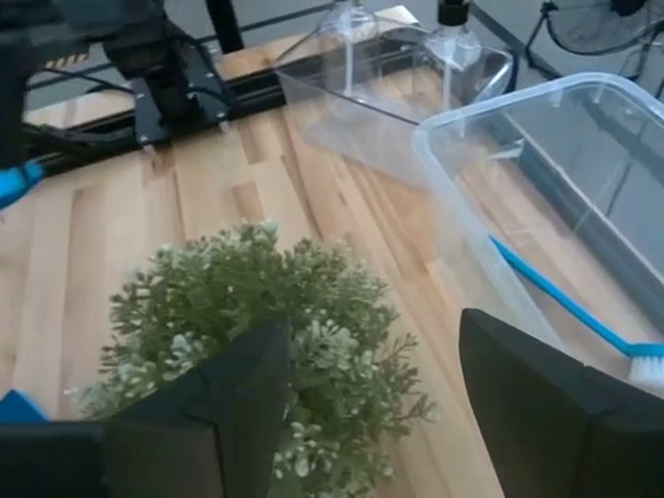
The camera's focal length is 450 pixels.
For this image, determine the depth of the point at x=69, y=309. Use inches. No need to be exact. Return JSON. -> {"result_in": 19}
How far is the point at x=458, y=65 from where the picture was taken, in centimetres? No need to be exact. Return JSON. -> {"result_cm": 46}
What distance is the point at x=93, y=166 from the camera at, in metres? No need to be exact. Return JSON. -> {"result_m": 0.61}
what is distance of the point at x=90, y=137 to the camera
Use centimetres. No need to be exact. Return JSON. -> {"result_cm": 60}
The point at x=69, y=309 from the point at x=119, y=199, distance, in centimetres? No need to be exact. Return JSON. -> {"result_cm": 16}
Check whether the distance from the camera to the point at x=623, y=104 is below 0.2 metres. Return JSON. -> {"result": false}
